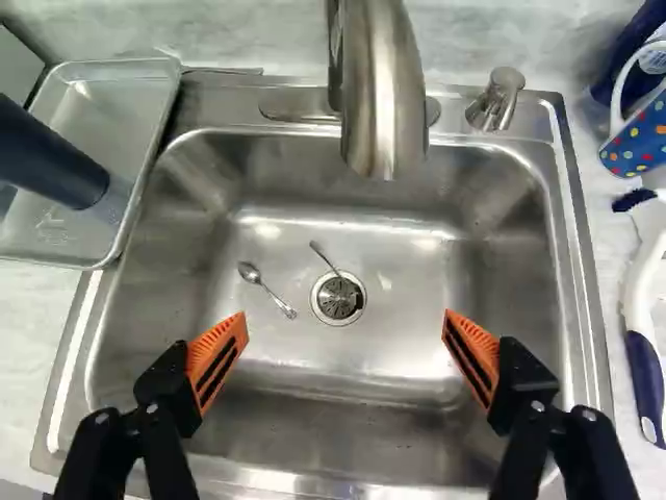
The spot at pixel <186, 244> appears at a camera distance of 421 millimetres.
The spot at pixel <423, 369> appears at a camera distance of 456 millimetres.
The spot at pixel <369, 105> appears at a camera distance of 130 millimetres.
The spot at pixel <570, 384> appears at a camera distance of 260 millimetres.
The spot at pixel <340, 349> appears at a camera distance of 483 millimetres.
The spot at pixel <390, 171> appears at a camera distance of 139 millimetres.
